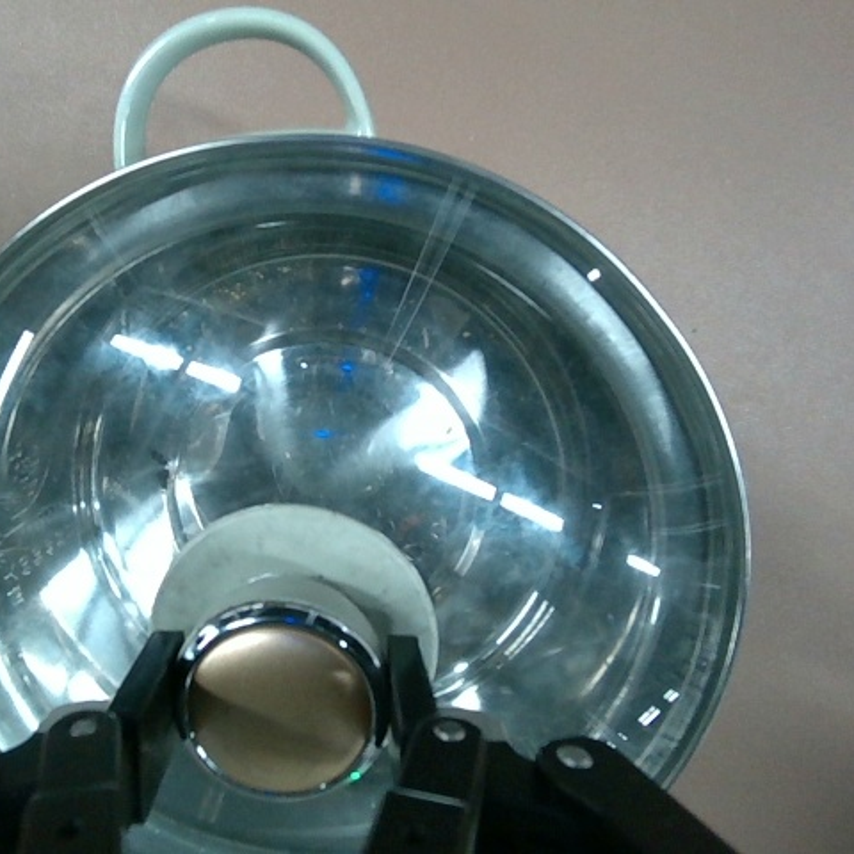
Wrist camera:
Operator: How wide must the gripper open to fit around the tan knob?
Robot: about 37 mm
Operator: Hey, which is nearer the camera, the lid or the tan knob?
Robot: the tan knob
